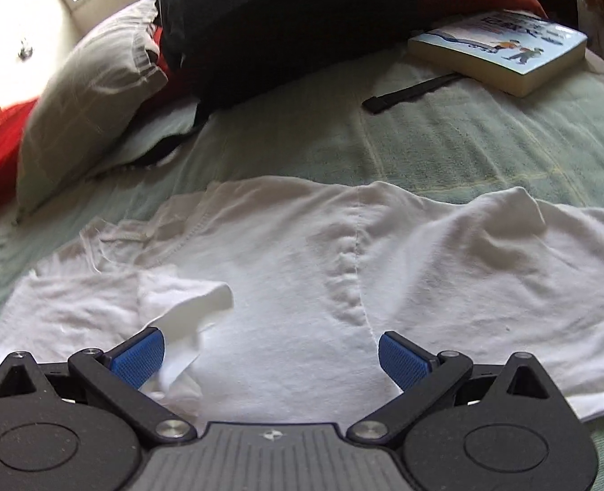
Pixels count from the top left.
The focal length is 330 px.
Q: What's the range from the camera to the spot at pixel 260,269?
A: 0.221 m.
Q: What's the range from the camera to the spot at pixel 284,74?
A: 0.399 m.
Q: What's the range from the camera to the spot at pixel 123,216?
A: 0.342 m.
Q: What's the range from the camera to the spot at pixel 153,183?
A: 0.367 m.
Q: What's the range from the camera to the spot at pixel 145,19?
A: 0.641 m.
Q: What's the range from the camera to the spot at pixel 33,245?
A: 0.413 m.
